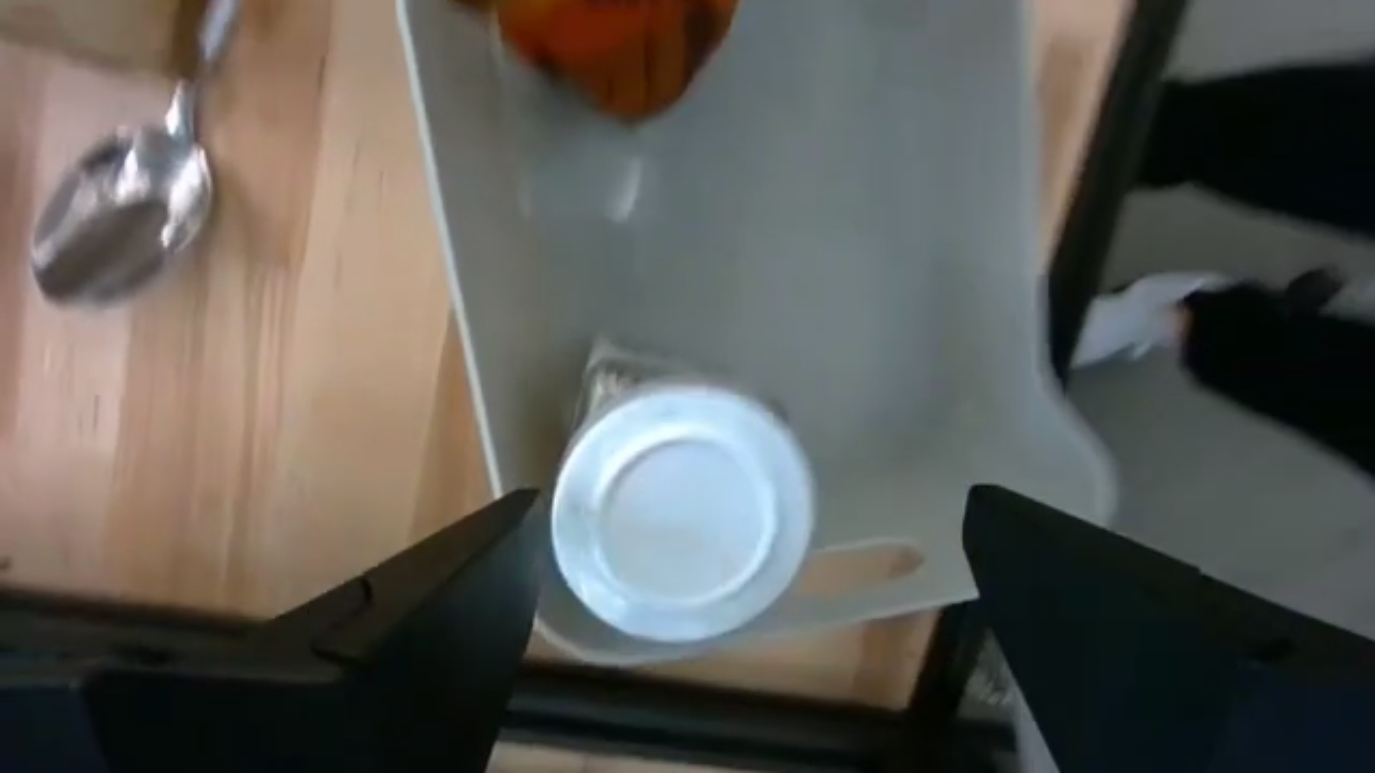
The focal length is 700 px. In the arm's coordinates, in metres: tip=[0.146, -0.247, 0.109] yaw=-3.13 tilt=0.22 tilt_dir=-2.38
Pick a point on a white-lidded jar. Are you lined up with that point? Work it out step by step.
White-lidded jar: at (682, 512)
Where the gripper would land: (757, 514)
Error right in the image ~ -0.012 m
Error up in the image ~ 0.003 m
Image right, in the arm's axes = (cos(yaw), sin(yaw)) = (cos(-3.13), sin(-3.13)) = (-1.000, -0.012)
Image up, in the arm's axes = (-sin(yaw), cos(yaw)) = (0.012, -1.000)
Move = error right * image right + error up * image up = -0.012 * (-1.000, -0.012) + 0.003 * (0.012, -1.000) = (0.012, -0.003) m
New position = tip + move = (0.146, -0.247) + (0.012, -0.003) = (0.158, -0.250) m
Length of the move = sqrt(0.012**2 + (-0.003)**2) = 0.012 m
Lined up (within 0.02 m)? 0.012 < 0.02, so yes
